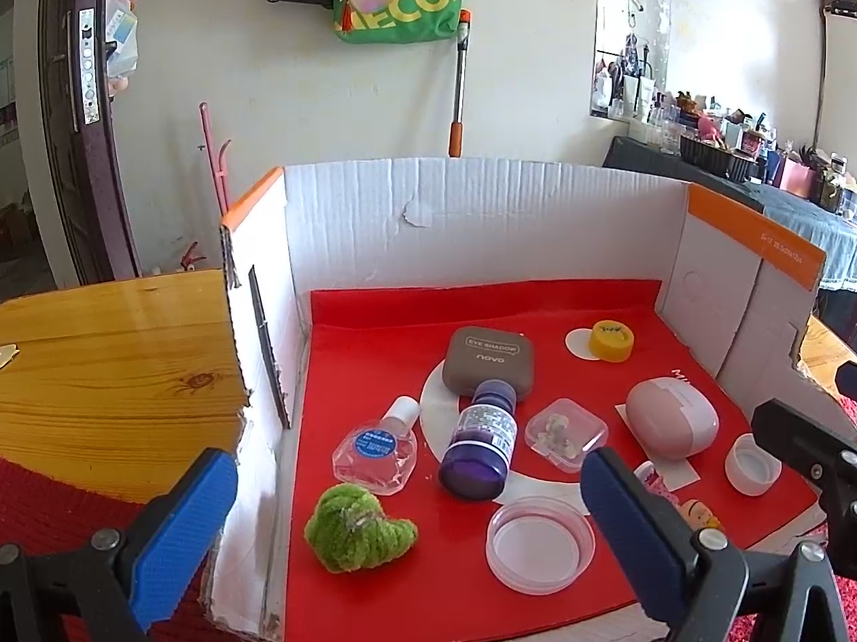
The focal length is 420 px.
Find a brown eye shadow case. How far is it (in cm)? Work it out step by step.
Position in the image: (489, 360)
Edge pixels: (445, 361), (534, 363)
Apparent size = sqrt((534 - 445)**2 + (363 - 361)**2) = 89 px
Real size ~ 5.0 cm
Distance from the camera = focal length * real size / apparent size = 420 * 5.0 / 89 = 23.6 cm
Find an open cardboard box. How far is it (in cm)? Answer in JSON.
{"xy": [474, 212], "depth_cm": 23.7}
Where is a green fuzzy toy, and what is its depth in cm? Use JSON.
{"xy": [357, 528], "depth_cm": 13.2}
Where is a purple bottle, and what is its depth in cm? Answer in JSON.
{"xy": [480, 438], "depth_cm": 16.8}
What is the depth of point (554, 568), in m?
0.13
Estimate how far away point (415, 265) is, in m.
0.26
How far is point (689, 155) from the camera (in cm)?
100.9
